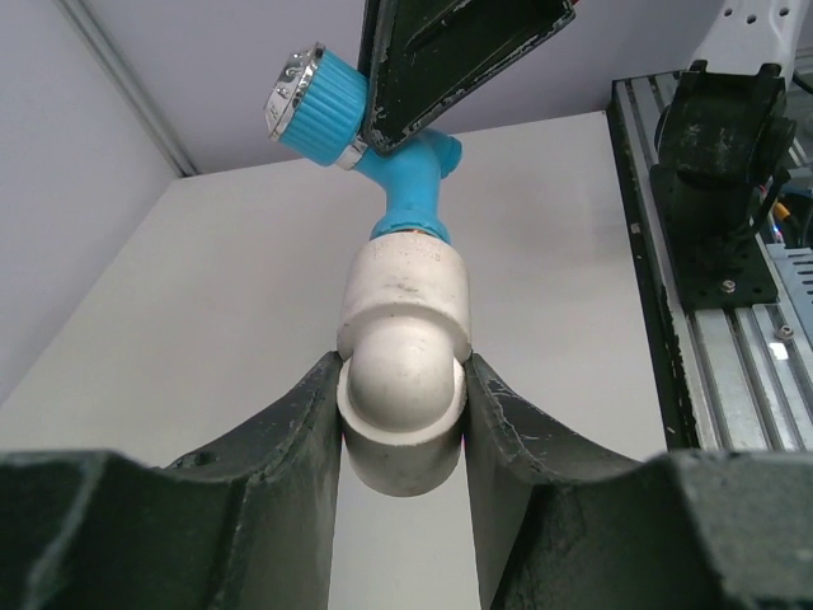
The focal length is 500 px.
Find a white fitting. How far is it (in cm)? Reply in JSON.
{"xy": [404, 331], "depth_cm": 12.0}
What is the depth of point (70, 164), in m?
0.678
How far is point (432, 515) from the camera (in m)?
0.360
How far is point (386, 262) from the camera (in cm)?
13.3
